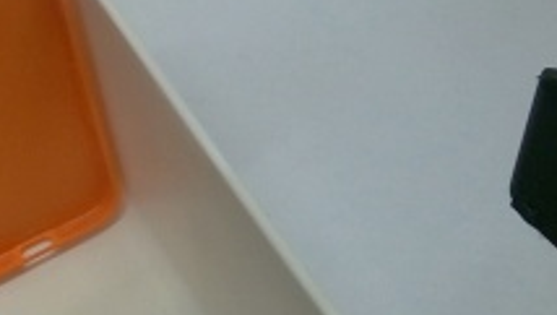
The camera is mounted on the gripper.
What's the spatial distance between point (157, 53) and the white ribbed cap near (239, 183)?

no white ribbed cap in view

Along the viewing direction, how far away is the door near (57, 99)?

door not found

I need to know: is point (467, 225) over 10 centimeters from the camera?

yes

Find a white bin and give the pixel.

(193, 214)

